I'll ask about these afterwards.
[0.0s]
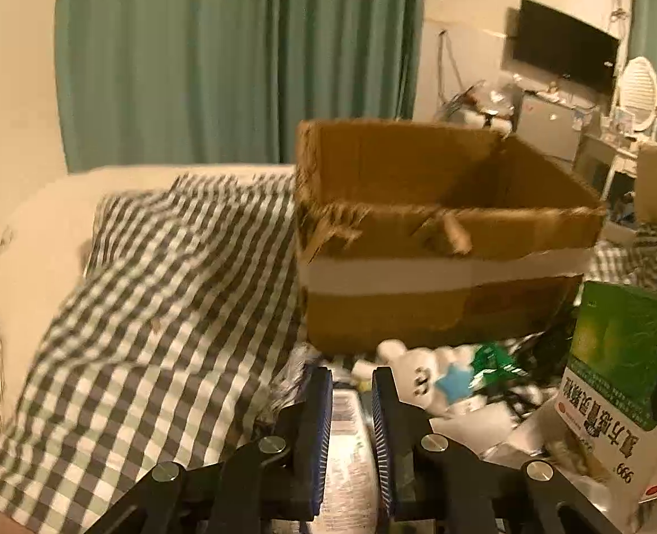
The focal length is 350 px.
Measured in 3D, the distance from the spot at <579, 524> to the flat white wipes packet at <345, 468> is 3.5 in.
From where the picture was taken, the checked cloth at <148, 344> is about 9.0 in away.
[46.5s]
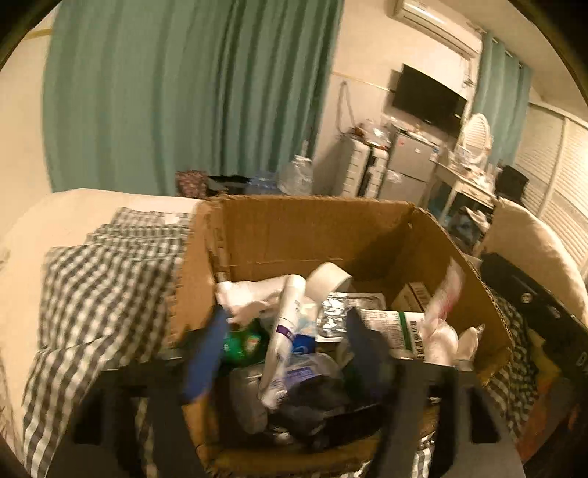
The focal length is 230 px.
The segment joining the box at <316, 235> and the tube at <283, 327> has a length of 5.2 in.
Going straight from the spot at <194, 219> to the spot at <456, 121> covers 91.6 in.
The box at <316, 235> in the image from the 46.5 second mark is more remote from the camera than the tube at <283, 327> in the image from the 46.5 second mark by 4.0 in.
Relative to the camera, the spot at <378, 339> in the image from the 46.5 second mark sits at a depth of 3.2 in.
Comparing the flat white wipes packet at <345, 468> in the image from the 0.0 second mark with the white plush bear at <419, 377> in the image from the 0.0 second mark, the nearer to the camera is the flat white wipes packet.
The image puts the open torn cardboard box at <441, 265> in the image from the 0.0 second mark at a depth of 8.9 in.
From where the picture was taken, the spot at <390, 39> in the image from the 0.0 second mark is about 61.5 in away.
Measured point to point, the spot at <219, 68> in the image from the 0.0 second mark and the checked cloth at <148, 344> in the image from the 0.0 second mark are 52.5 in apart.
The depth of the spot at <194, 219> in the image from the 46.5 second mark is 6.8 in.
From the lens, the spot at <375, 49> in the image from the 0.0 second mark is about 61.6 in away.
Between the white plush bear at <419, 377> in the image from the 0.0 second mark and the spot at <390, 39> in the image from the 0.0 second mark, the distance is 74.4 in.
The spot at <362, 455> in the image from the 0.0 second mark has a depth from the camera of 4.7 in.
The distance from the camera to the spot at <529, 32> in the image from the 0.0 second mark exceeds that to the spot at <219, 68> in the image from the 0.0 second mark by 9.1 in.
